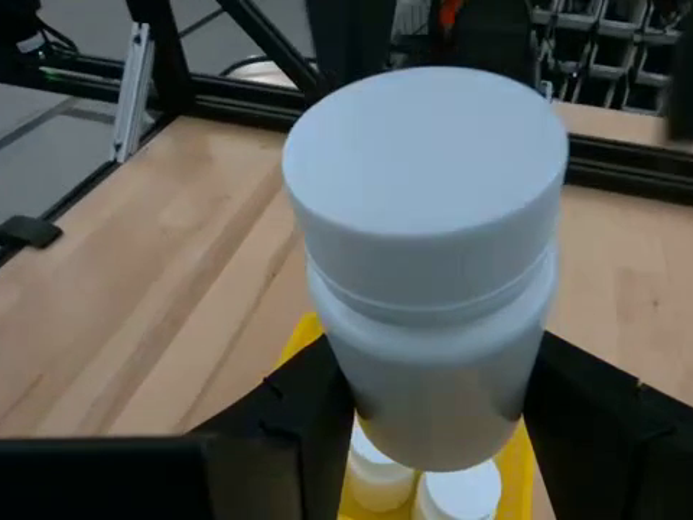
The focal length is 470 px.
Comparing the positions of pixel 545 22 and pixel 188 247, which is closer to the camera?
pixel 188 247

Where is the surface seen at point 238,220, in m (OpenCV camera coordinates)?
(-0.101, -0.038, 0.456)

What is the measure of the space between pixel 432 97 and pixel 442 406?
4.8 cm

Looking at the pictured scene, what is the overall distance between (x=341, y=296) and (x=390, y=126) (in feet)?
0.08

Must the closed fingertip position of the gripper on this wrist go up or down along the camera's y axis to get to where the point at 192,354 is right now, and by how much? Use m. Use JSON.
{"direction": "down", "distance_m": 0.050}

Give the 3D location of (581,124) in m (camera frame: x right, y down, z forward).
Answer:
(0.284, -0.164, 0.544)

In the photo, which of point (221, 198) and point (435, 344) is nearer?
point (435, 344)

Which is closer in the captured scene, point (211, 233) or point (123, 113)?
point (211, 233)

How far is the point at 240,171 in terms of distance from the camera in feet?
1.68

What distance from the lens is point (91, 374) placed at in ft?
1.14

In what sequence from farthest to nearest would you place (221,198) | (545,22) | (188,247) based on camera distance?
(545,22), (221,198), (188,247)

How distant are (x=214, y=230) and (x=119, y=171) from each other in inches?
6.08

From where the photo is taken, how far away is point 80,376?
1.137 feet

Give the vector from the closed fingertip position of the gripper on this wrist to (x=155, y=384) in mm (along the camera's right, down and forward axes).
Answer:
(-153, 68, 231)

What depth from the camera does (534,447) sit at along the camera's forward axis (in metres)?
0.09

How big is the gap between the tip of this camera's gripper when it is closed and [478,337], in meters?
0.04

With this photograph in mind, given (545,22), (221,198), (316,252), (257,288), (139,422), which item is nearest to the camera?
(316,252)

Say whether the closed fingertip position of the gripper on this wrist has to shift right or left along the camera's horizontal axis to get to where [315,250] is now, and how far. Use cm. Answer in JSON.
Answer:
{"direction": "left", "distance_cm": 2.4}

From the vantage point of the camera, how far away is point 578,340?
344mm

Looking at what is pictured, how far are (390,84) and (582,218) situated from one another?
429 millimetres

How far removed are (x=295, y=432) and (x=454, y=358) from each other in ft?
0.08

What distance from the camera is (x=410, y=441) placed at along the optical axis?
0.09 meters

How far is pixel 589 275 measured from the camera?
15.33 inches

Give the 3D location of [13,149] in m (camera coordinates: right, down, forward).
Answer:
(-1.390, -0.463, 2.084)

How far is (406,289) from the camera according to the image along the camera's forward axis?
5.9 cm

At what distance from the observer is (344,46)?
85 millimetres

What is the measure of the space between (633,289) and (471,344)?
1.261 feet
